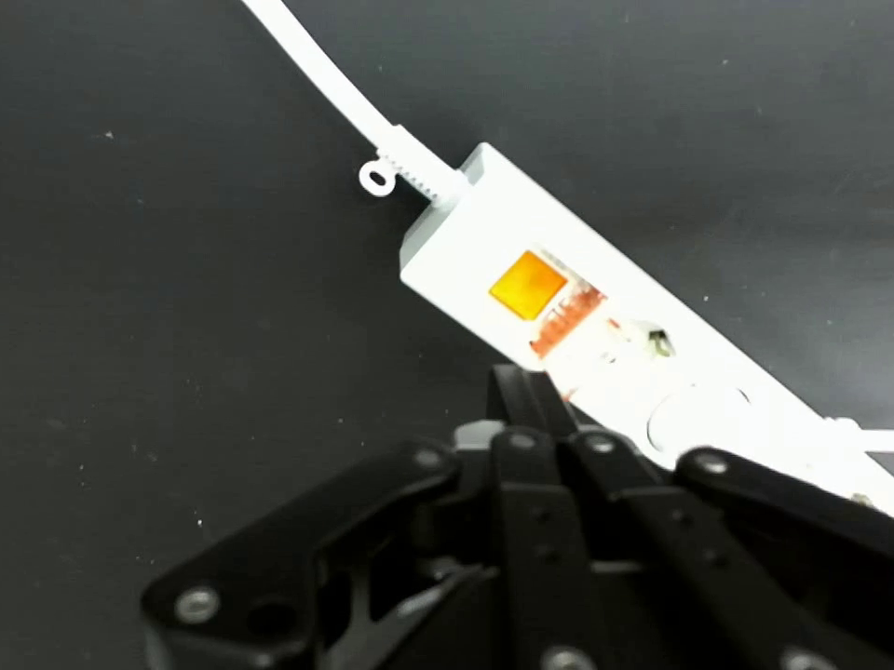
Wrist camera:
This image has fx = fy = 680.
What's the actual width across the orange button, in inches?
To fit around the orange button, the fingers should spread 0.8 inches.
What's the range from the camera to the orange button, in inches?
Along the camera's viewing axis, the orange button is 9.4 inches out.
